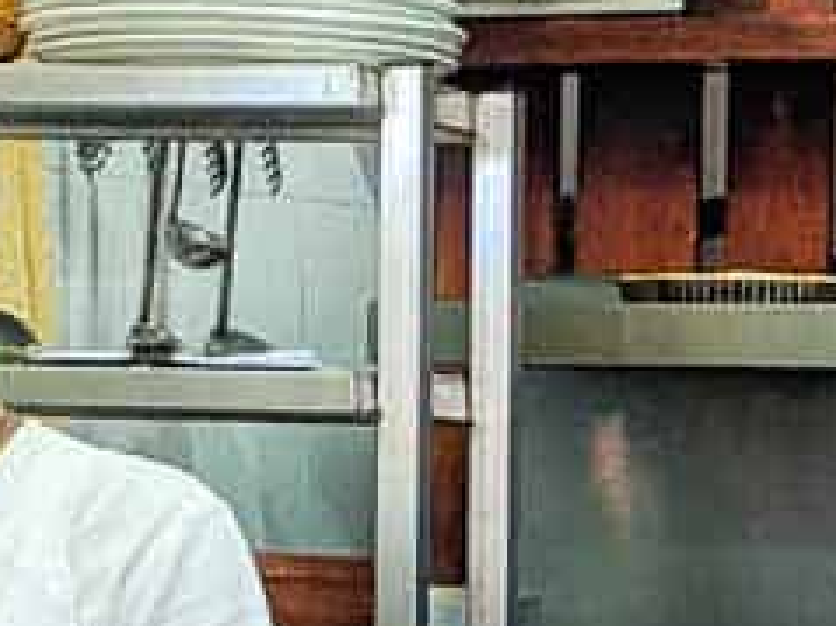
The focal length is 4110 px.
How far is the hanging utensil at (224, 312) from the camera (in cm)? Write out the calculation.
Edge pixels: (234, 144), (234, 358)
Actual size ≈ 25.8 cm
Apparent size = 358 − 144 = 214 px
Depth = focal length × actual size / apparent size = 4110 × 25.8 / 214 = 495.5 cm
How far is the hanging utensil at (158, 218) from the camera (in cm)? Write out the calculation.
Edge pixels: (152, 143), (152, 362)
Actual size ≈ 26.8 cm
Apparent size = 362 − 143 = 219 px
Depth = focal length × actual size / apparent size = 4110 × 26.8 / 219 = 503.0 cm
